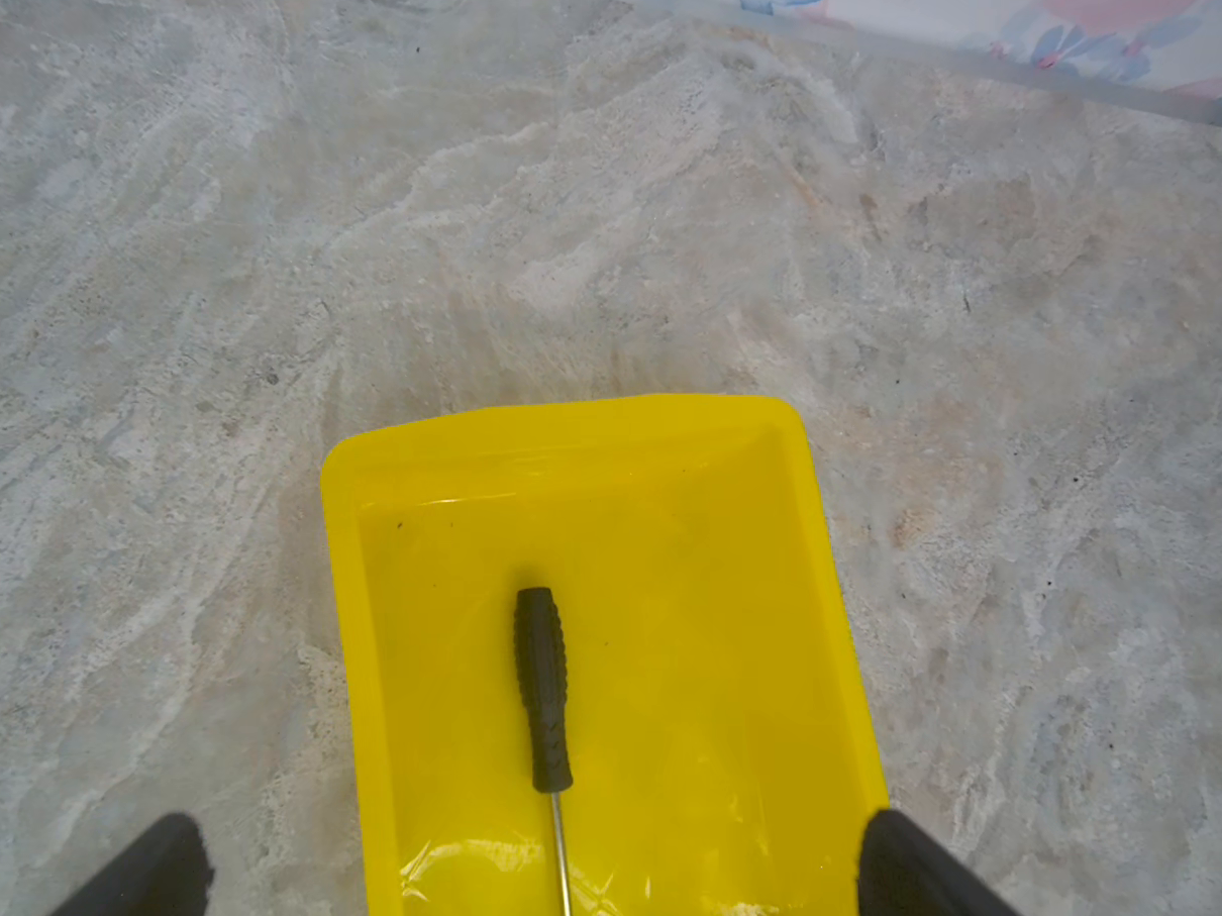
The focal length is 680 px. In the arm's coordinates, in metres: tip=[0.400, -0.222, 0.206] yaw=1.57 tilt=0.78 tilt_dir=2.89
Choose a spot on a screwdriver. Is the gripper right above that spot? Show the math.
Screwdriver: at (541, 687)
Where the gripper would land: (414, 733)
Offset right in the image ~ 0.048 m
Offset up in the image ~ 0.016 m
Image right, in the arm's axes = (cos(yaw), sin(yaw)) = (cos(1.57), sin(1.57)) = (0.001, 1.000)
Image up, in the arm's axes = (-sin(yaw), cos(yaw)) = (-1.000, 0.001)
Move = offset right * image right + offset up * image up = 0.048 * (0.001, 1.000) + 0.016 * (-1.000, 0.001) = (-0.016, 0.048) m
New position = tip + move = (0.400, -0.222) + (-0.016, 0.048) = (0.384, -0.174) m
Length of the move = sqrt((-0.016)**2 + 0.048**2) = 0.051 m
Lined up (within 0.02 m)? 0.051 >= 0.02, so no
